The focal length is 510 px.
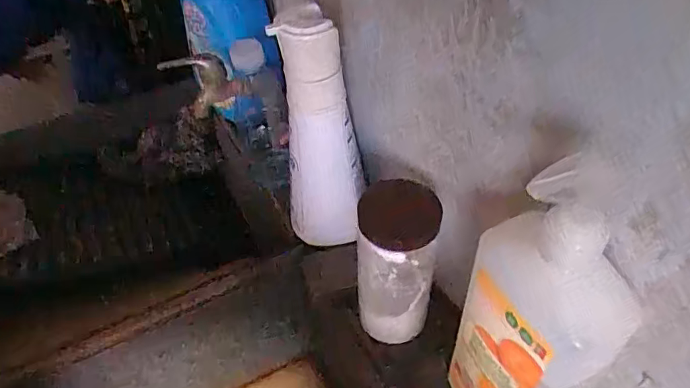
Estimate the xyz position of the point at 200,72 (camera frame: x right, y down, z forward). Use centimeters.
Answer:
(-15.6, -13.1, 55.2)

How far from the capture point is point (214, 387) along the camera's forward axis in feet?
1.891

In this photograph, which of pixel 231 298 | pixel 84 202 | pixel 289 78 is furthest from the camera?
pixel 84 202

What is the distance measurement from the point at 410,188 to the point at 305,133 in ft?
0.398

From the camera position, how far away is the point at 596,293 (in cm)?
27.1

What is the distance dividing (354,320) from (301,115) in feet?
0.690

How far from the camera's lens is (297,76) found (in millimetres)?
415

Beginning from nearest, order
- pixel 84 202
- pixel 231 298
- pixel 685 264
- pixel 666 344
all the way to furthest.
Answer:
1. pixel 685 264
2. pixel 666 344
3. pixel 231 298
4. pixel 84 202

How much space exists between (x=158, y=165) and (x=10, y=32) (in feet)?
0.808

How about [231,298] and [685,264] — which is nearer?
[685,264]

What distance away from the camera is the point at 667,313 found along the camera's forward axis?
266 mm

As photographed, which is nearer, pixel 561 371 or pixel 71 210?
pixel 561 371

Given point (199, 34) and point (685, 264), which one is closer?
point (685, 264)

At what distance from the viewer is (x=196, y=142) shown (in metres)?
0.731

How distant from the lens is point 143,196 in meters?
0.795

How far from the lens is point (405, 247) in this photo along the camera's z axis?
0.364 metres

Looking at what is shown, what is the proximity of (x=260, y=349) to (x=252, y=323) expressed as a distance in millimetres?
40

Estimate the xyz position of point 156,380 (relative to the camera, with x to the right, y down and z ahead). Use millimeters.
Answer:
(-197, 195, 534)

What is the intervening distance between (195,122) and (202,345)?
31.3 cm

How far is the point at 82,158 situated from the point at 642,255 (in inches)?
28.27

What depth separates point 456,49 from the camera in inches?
13.84

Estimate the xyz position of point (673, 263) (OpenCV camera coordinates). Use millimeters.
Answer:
(161, 34, 250)

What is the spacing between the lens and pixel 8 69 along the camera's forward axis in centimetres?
67.9
